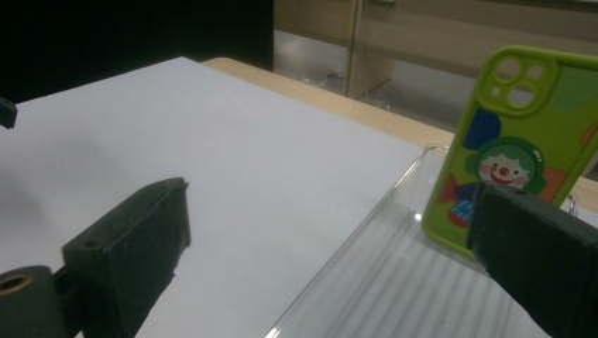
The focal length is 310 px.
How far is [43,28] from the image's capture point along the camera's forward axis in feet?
2.88

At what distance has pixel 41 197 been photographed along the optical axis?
0.987 ft

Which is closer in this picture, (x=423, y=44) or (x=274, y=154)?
(x=274, y=154)

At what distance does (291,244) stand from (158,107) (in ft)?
1.04

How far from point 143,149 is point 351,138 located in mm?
257

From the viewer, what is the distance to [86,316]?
0.06 meters

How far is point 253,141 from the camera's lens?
38.5cm

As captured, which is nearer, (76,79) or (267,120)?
(267,120)

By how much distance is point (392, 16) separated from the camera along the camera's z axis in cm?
153.0

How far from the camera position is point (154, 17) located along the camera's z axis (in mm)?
1128

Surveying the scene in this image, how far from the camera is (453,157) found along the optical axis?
0.23 m

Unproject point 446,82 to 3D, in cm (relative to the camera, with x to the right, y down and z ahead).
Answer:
(106.2, -62.6, 219.7)

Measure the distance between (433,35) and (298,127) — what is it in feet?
4.47

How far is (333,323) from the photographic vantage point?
20.7 cm

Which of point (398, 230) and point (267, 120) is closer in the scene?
point (398, 230)

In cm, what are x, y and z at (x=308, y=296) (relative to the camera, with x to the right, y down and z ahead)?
(0.7, 9.3, 22.2)

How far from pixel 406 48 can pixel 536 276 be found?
1.71 metres
